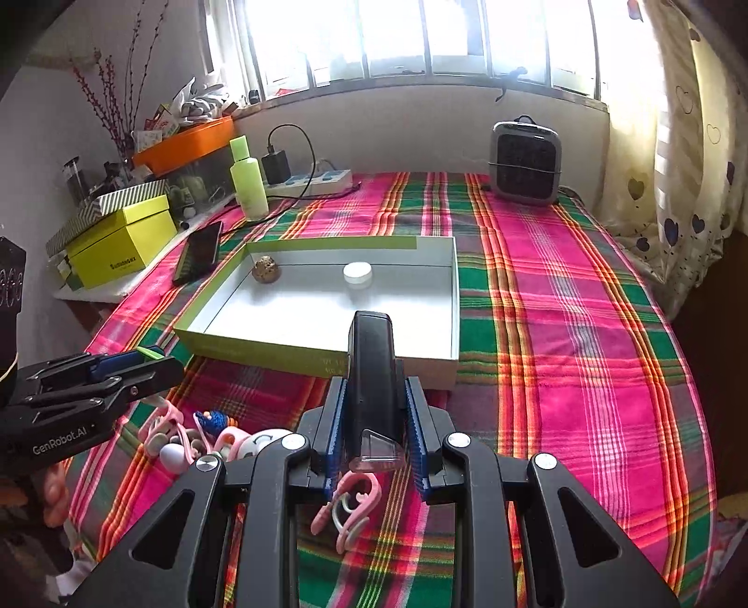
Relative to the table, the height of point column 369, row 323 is 8.4cm.
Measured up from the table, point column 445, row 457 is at 9.1cm.
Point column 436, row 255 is 1.6cm above the table.
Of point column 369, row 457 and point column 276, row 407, point column 369, row 457 is higher.
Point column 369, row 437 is 8.0cm above the table.
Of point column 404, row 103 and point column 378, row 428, point column 404, row 103 is higher.
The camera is 17.3cm above the table.
